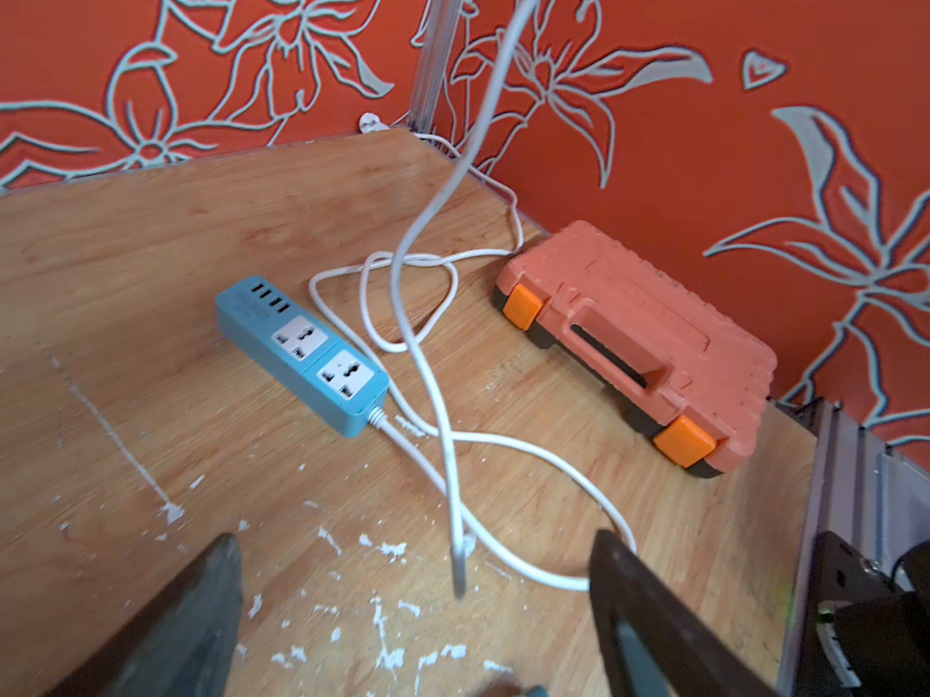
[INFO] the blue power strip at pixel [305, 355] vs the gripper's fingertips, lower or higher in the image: higher
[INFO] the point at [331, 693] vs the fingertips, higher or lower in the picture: lower
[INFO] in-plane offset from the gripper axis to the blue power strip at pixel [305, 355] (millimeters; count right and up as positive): [-84, -83]
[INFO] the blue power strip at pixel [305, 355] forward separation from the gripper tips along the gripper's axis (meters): 0.217
